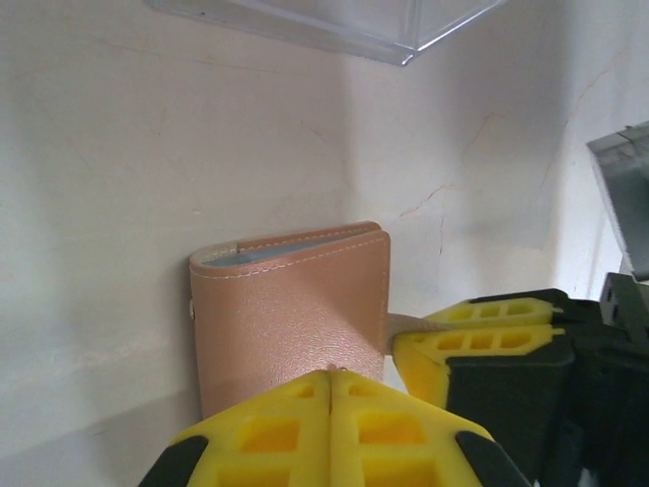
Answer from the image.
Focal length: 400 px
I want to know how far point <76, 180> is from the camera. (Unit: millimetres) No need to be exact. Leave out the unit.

96

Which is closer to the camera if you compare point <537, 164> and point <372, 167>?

point <372, 167>

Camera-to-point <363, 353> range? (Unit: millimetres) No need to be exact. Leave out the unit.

146

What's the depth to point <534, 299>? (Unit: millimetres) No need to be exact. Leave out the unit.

162

